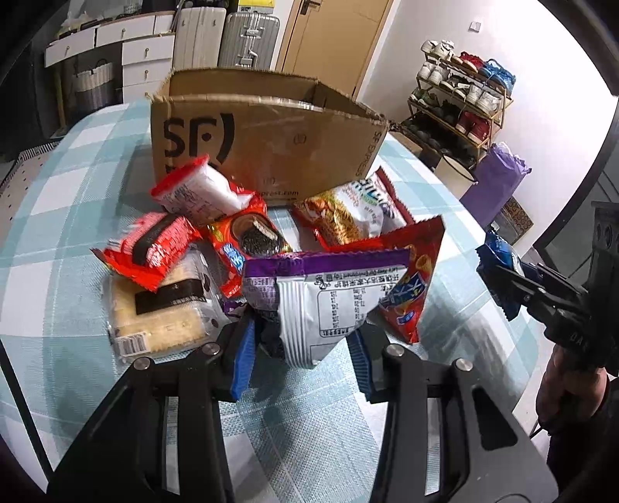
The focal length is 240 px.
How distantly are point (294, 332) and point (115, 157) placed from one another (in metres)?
0.317

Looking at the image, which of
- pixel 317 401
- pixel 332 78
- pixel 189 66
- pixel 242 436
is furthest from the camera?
pixel 332 78

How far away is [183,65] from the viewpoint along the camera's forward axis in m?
1.046

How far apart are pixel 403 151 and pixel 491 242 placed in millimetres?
375

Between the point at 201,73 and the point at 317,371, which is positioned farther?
the point at 201,73

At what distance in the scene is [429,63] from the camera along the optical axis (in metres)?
1.133

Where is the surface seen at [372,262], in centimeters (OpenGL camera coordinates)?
(2.7, -0.8, -9.1)

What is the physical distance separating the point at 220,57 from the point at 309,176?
1.537 m

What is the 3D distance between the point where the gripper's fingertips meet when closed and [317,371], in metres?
0.053

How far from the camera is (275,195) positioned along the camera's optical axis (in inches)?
8.37

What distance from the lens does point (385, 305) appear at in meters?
0.170

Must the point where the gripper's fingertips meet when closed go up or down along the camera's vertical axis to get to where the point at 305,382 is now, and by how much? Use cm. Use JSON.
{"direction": "down", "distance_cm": 5.6}

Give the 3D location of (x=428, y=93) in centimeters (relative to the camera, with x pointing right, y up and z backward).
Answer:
(91.2, 109.1, -131.1)

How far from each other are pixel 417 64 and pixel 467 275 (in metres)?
2.198

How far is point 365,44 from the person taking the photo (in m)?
1.713

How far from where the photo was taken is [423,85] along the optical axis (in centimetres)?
137.6

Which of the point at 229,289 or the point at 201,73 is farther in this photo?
the point at 201,73

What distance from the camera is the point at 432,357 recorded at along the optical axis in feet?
0.540

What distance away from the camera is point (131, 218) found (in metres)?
0.179

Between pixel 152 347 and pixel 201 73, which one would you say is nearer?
pixel 152 347

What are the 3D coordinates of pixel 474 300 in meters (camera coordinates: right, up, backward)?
(0.202, -0.069, -0.222)

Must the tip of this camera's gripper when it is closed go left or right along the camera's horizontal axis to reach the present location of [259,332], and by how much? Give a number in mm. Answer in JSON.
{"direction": "left", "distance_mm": 19}

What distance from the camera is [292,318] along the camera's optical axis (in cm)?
8.6

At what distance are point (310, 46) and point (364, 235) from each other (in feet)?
7.458

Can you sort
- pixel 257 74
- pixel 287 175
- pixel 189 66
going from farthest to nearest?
pixel 189 66
pixel 257 74
pixel 287 175

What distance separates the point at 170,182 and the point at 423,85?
1991mm

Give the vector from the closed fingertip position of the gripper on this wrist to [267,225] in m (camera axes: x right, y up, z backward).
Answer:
(-0.026, 0.047, -0.044)
